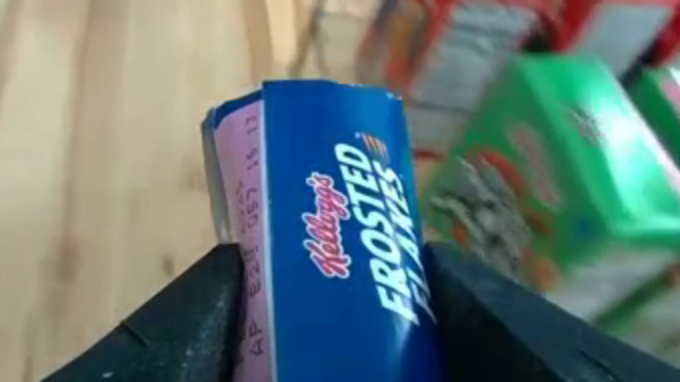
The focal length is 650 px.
Q: Which of point (77,221) or point (303,245) is the shorter distance from the camera?
A: point (303,245)
Q: What is the distance between the camera and point (191,205), in inches?
A: 18
Q: Say the depth of point (407,101). [inches]
A: 12
